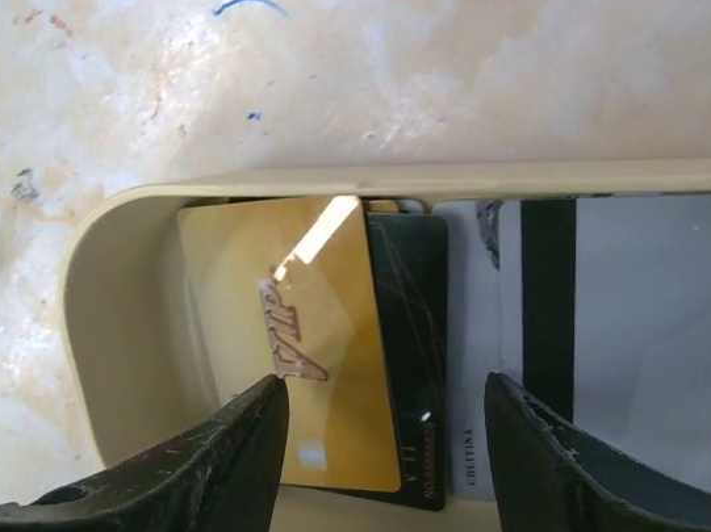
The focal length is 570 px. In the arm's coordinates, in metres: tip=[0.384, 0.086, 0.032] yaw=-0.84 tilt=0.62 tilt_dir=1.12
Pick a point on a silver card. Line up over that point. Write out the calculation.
Silver card: pixel (659, 315)
Going straight down, the gripper lands at: (386, 385)
Offset right in the picture ≈ 0.066 m
Offset up in the picture ≈ 0.021 m
Picture right, in the arm's axes = (cos(yaw), sin(yaw)) = (cos(-0.84), sin(-0.84)) = (0.667, -0.745)
Picture up, in the arm's axes = (-sin(yaw), cos(yaw)) = (0.745, 0.667)
Move = offset right · picture right + offset up · picture up = 0.066 · (0.667, -0.745) + 0.021 · (0.745, 0.667) = (0.060, -0.035) m
New position = tip + move = (0.384, 0.086) + (0.060, -0.035) = (0.444, 0.051) m
Distance to move = √(0.060² + (-0.035)²) = 0.069 m
Already lined up (within 0.02 m)? 0.069 ≥ 0.02, so no
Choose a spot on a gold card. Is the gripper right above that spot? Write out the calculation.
Gold card: pixel (291, 329)
Going straight down, the gripper lands at: (386, 385)
Offset right in the picture ≈ -0.026 m
Offset up in the picture ≈ 0.013 m
Picture right, in the arm's axes = (cos(yaw), sin(yaw)) = (cos(-0.84), sin(-0.84)) = (0.667, -0.745)
Picture up, in the arm's axes = (-sin(yaw), cos(yaw)) = (0.745, 0.667)
Move = offset right · picture right + offset up · picture up = -0.026 · (0.667, -0.745) + 0.013 · (0.745, 0.667) = (-0.008, 0.028) m
New position = tip + move = (0.384, 0.086) + (-0.008, 0.028) = (0.376, 0.114) m
Distance to move = √((-0.008)² + 0.028²) = 0.029 m
Lined up (within 0.02 m)? 0.029 ≥ 0.02, so no
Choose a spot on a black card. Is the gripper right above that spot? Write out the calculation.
Black card: pixel (415, 315)
Going straight down, the gripper lands at: (386, 385)
Offset right in the picture ≈ 0.007 m
Offset up in the picture ≈ 0.020 m
Picture right, in the arm's axes = (cos(yaw), sin(yaw)) = (cos(-0.84), sin(-0.84)) = (0.667, -0.745)
Picture up, in the arm's axes = (-sin(yaw), cos(yaw)) = (0.745, 0.667)
Move = offset right · picture right + offset up · picture up = 0.007 · (0.667, -0.745) + 0.020 · (0.745, 0.667) = (0.020, 0.008) m
New position = tip + move = (0.384, 0.086) + (0.020, 0.008) = (0.404, 0.094) m
Distance to move = √(0.020² + 0.008²) = 0.022 m
Lined up (within 0.02 m)? 0.022 ≥ 0.02, so no
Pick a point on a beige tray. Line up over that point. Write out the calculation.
Beige tray: pixel (93, 290)
Going straight down, the gripper lands at: (386, 385)
Offset right in the picture ≈ -0.066 m
Offset up in the picture ≈ 0.027 m
Picture right, in the arm's axes = (cos(yaw), sin(yaw)) = (cos(-0.84), sin(-0.84)) = (0.667, -0.745)
Picture up, in the arm's axes = (-sin(yaw), cos(yaw)) = (0.745, 0.667)
Move = offset right · picture right + offset up · picture up = -0.066 · (0.667, -0.745) + 0.027 · (0.745, 0.667) = (-0.024, 0.067) m
New position = tip + move = (0.384, 0.086) + (-0.024, 0.067) = (0.360, 0.153) m
Distance to move = √((-0.024)² + 0.067²) = 0.071 m
Already lined up (within 0.02 m)? 0.071 ≥ 0.02, so no
